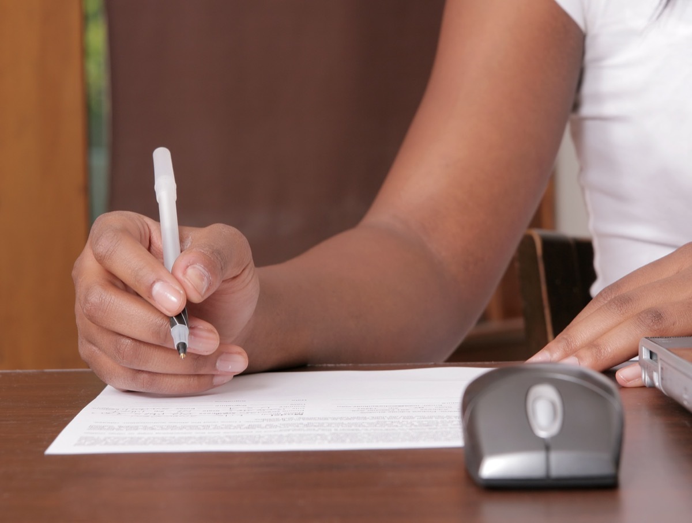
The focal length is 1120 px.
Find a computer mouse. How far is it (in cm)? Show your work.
Location: (542, 427)
Edges: (463, 425), (622, 429)
Apparent size = sqrt((622 - 463)^2 + (429 - 425)^2) = 159 px
Actual size ≈ 7.0 cm
Distance from the camera = focal length * actual size / apparent size = 1120 * 7.0 / 159 = 49.3 cm
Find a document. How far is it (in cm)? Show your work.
Location: (281, 415)
Edges: (49, 446), (485, 370)
Apparent size = sqrt((485 - 49)^2 + (446 - 370)^2) = 443 px
Actual size ≈ 23.6 cm
Distance from the camera = focal length * actual size / apparent size = 1120 * 23.6 / 443 = 59.7 cm
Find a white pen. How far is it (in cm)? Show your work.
Location: (170, 234)
Edges: (160, 147), (183, 356)
Apparent size = sqrt((183 - 160)^2 + (356 - 147)^2) = 210 px
Actual size ≈ 12.6 cm
Distance from the camera = focal length * actual size / apparent size = 1120 * 12.6 / 210 = 67.2 cm
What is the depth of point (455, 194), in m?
0.964
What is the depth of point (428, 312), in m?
0.891
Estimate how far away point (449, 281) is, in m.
0.936
